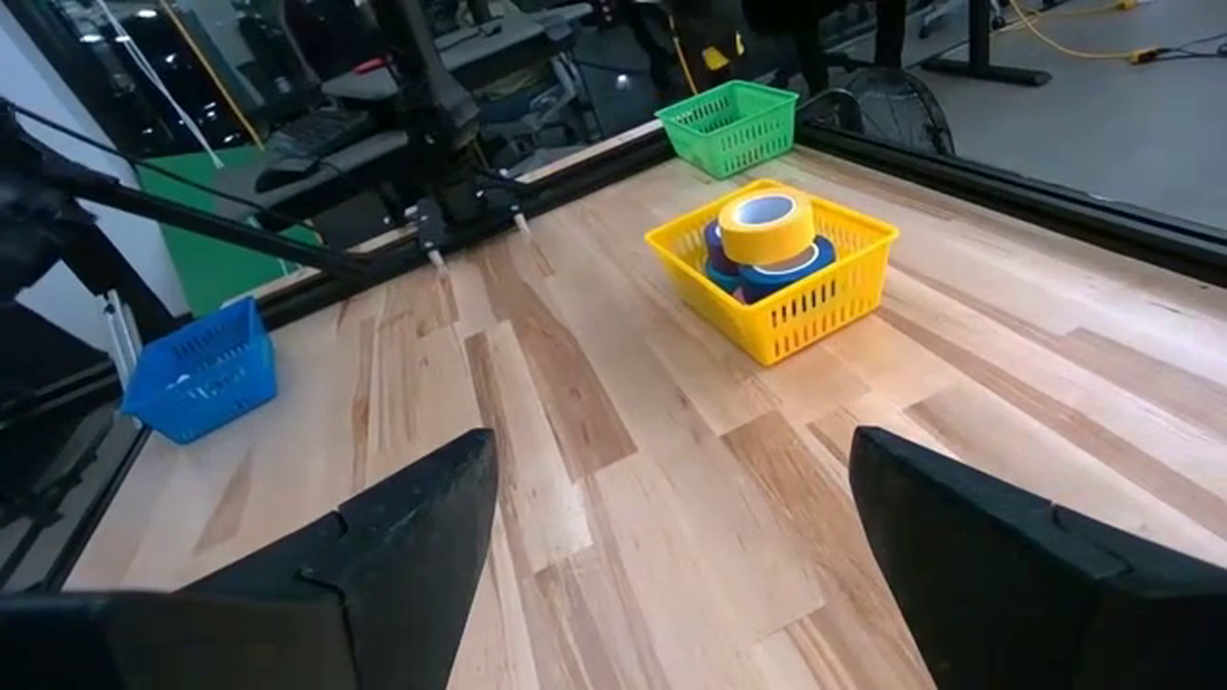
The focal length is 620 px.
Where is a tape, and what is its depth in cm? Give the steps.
Position in the image: (769, 217)
Edge pixels: (720, 232), (812, 221)
Span in pixels = √((812 - 720)² + (232 - 221)²) = 93 px
Actual span ≈ 5.7 cm
Depth = focal length × actual span / span in pixels = 620 × 5.7 / 93 = 38.0 cm
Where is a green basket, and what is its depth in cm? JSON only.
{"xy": [731, 131], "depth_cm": 63.7}
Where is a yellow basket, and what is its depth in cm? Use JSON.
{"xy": [794, 317], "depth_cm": 37.4}
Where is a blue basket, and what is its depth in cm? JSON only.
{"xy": [202, 382], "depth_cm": 53.9}
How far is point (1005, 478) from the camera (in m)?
0.28
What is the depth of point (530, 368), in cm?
48.0
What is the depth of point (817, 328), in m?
0.39
